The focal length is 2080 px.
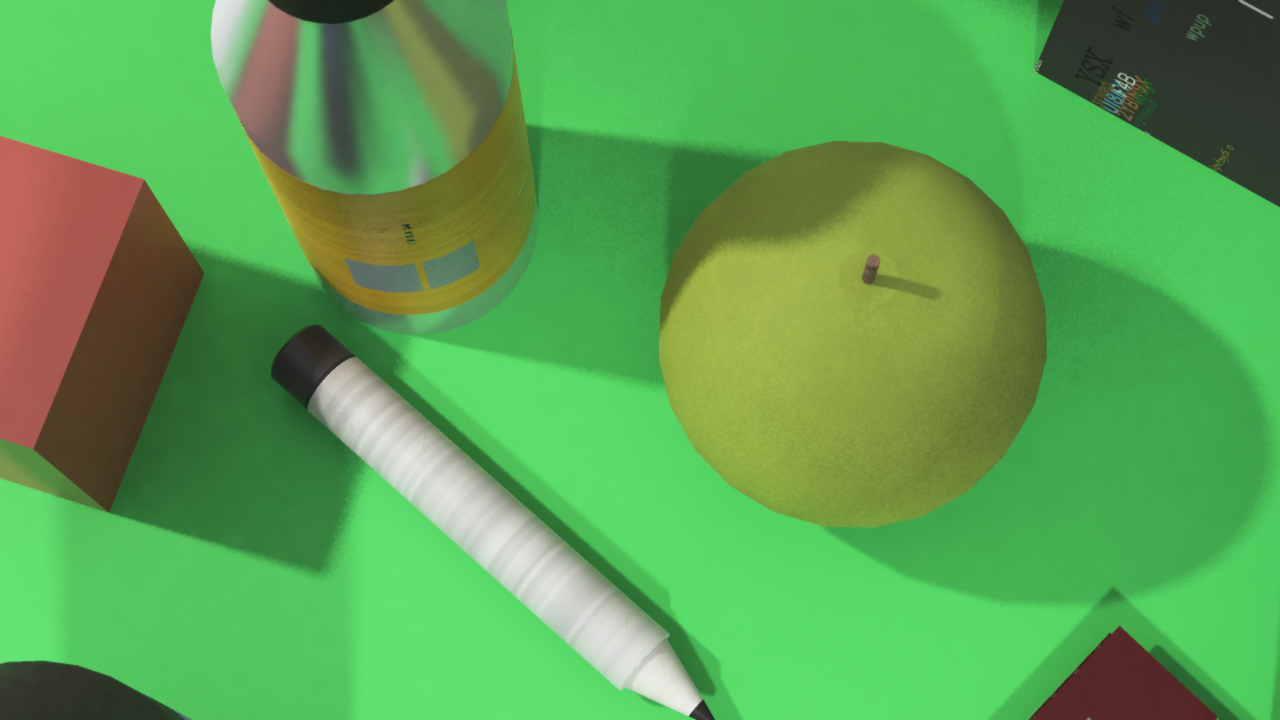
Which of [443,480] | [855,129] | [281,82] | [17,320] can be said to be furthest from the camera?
[855,129]

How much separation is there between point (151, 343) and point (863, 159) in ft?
0.525

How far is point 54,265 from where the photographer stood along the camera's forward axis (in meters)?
0.413

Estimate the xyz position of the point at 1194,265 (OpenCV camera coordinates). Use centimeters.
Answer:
(12.6, -2.2, 47.4)

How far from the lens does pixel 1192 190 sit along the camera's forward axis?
1.571 ft

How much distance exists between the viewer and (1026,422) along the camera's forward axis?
0.463 m

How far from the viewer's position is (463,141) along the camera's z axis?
1.246 ft

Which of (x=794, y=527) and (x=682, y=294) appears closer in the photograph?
(x=682, y=294)

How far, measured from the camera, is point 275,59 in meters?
0.357

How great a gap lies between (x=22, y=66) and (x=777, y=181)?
0.630 feet

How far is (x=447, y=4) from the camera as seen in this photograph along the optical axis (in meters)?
0.360

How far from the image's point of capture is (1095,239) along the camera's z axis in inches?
18.72

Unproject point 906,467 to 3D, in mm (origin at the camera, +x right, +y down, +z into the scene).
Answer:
(52, 21, 402)

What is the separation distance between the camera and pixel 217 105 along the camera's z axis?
0.486 m

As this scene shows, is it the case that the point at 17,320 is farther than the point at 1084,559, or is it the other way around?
the point at 1084,559

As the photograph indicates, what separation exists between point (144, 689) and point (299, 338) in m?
0.082

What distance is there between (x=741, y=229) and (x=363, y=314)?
0.329 feet
